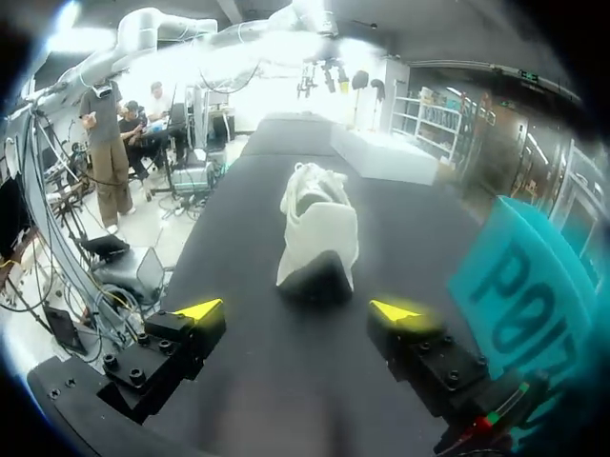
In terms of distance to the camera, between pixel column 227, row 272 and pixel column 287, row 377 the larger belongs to pixel column 227, row 272.
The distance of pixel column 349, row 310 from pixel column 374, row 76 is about 206 inches.
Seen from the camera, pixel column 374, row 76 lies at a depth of 136 inches.
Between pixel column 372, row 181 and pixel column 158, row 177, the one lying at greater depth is pixel column 158, row 177.
